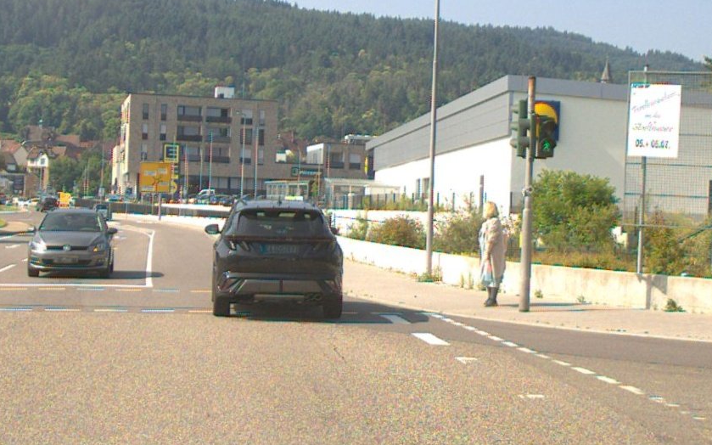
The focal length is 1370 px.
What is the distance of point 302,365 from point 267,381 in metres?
1.33

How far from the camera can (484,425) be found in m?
10.3

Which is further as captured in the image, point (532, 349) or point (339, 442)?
point (532, 349)

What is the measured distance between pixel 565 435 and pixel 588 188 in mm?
48518

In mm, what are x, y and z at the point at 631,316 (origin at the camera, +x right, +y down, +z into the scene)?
(4013, 1306, 20207)

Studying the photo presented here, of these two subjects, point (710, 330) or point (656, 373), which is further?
point (710, 330)

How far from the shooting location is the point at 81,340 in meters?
15.8

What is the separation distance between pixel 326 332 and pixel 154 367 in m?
4.59

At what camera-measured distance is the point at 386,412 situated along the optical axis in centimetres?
1074

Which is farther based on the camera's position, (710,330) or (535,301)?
(535,301)

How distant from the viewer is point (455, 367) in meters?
13.9

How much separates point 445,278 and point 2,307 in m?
11.3

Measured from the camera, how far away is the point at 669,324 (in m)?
18.9

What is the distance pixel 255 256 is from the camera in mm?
18731

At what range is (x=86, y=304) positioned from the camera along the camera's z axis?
2155cm

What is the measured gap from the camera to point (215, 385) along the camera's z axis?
475 inches

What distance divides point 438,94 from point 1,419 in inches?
817

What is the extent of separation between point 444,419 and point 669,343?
6.87 meters

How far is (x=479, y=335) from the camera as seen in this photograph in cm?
1763

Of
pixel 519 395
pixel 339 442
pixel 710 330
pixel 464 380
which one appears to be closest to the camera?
pixel 339 442

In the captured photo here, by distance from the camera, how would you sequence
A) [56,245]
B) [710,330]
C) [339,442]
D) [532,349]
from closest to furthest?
[339,442] → [532,349] → [710,330] → [56,245]

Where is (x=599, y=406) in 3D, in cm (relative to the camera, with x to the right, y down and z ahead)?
(198, 142, 1126)

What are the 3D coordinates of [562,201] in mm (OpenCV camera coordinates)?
(8573, -831, 57630)
